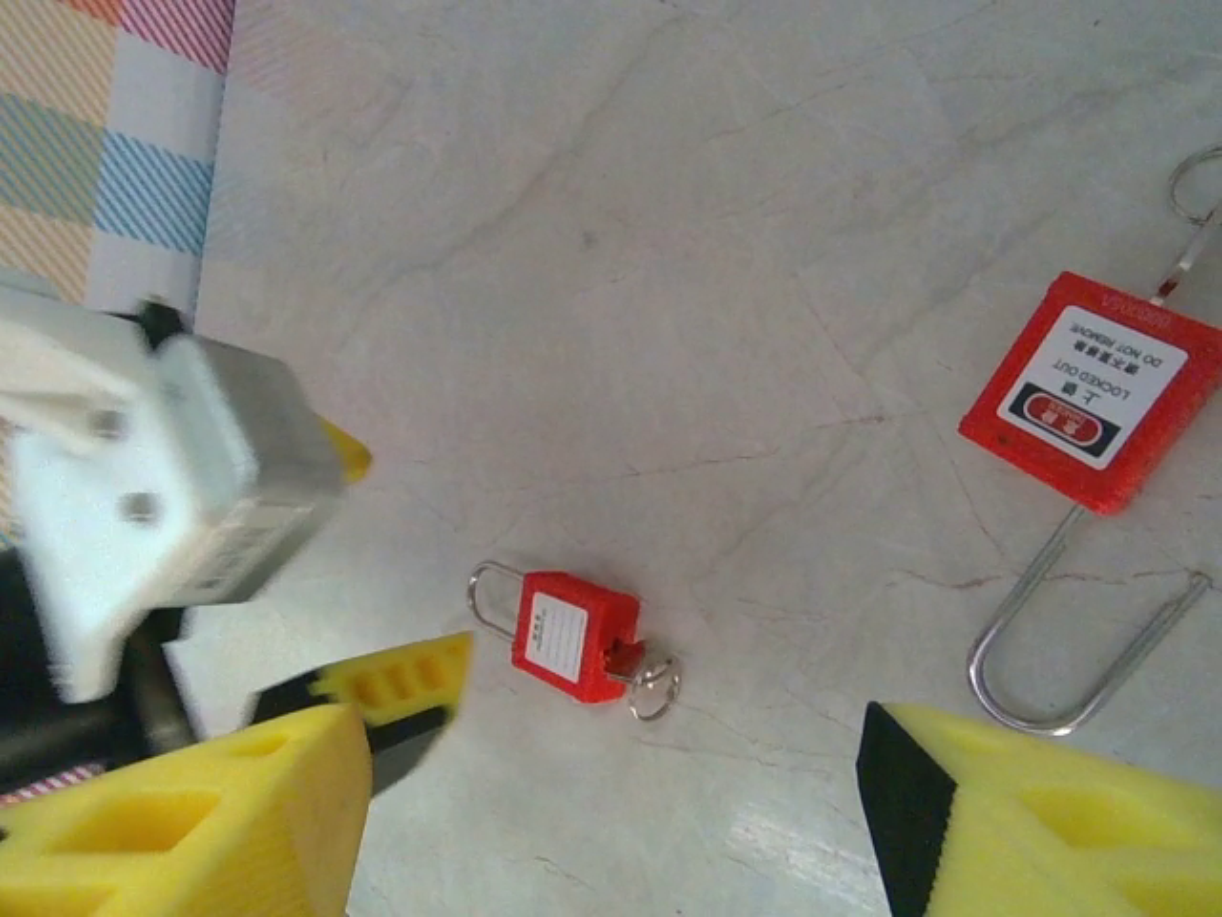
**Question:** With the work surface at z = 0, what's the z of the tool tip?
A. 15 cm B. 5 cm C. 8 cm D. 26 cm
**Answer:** A. 15 cm

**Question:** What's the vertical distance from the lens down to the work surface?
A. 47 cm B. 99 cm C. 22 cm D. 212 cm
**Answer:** C. 22 cm

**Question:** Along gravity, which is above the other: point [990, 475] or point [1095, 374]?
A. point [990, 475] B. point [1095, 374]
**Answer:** B. point [1095, 374]

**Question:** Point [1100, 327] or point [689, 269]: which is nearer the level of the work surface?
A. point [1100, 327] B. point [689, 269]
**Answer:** B. point [689, 269]

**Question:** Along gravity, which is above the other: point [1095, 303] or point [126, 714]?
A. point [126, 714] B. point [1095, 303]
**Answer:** A. point [126, 714]

